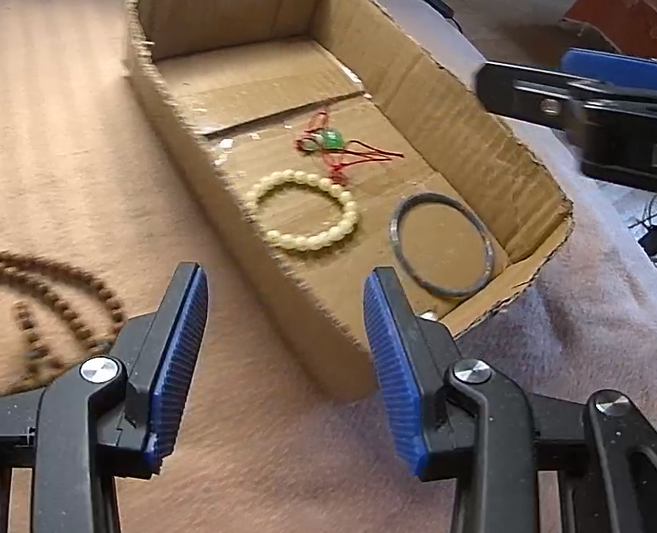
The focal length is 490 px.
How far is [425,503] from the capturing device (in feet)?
0.714

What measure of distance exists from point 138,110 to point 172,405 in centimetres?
24.5

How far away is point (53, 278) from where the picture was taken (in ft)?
0.688

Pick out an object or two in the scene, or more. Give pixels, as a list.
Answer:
- cream bead bracelet (305, 209)
- grey bangle (442, 245)
- open cardboard box (194, 123)

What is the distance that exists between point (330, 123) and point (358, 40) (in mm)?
75

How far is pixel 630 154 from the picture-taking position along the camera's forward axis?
0.334 ft

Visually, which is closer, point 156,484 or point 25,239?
point 156,484

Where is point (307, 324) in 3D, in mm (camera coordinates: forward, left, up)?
(201, 8, -24)

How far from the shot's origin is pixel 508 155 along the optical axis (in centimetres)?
28.4

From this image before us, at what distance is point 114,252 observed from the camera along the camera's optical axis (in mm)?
228

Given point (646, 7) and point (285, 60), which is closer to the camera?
point (285, 60)

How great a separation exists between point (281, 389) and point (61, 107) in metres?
0.212

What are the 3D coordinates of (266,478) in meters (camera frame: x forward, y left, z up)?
(0.203, 0.025, -0.096)

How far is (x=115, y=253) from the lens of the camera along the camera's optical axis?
0.228 meters

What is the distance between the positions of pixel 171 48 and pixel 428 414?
0.301 m

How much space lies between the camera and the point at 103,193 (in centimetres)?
24.2

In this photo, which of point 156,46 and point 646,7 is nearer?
point 156,46

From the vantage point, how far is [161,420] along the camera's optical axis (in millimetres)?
78
